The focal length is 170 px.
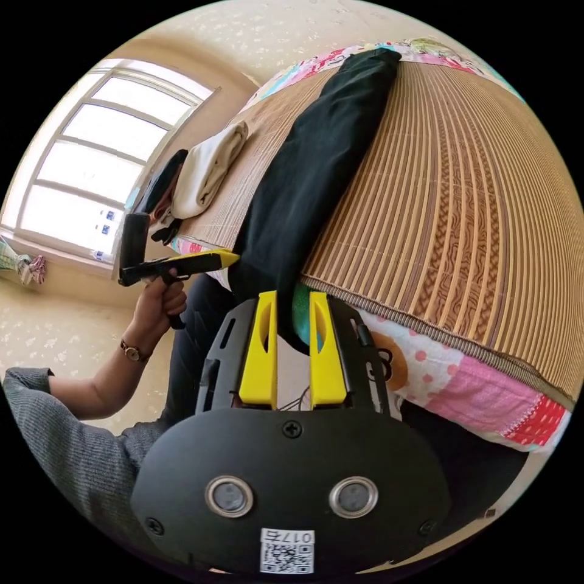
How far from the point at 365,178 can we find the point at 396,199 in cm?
5.1

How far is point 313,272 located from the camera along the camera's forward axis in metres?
0.185

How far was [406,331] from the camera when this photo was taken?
125mm

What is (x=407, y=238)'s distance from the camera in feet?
0.441

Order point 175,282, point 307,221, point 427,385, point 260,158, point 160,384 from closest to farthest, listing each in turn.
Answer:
point 427,385 → point 307,221 → point 175,282 → point 260,158 → point 160,384

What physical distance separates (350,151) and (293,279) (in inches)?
7.26

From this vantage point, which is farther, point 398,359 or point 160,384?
point 160,384

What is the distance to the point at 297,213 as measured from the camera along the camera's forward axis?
19.4cm

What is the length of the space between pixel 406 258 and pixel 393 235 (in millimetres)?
27

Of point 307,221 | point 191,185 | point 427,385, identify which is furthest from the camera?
point 191,185

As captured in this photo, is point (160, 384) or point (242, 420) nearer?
point (242, 420)

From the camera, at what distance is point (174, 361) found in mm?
347

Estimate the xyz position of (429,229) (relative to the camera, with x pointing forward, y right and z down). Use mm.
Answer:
(123, 130, -65)

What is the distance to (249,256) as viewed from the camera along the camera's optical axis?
248mm

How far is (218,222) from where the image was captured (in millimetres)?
358

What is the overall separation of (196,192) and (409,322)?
1.942 feet

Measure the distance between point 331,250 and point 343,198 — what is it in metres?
0.071

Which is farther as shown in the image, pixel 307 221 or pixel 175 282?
pixel 175 282

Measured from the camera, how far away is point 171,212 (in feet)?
1.854

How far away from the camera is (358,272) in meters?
0.156

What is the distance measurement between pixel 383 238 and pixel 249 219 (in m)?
0.212

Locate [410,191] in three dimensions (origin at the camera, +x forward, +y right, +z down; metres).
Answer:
(0.136, 0.128, -0.114)

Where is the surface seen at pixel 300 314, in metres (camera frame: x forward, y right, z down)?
(0.194, 0.009, 0.020)
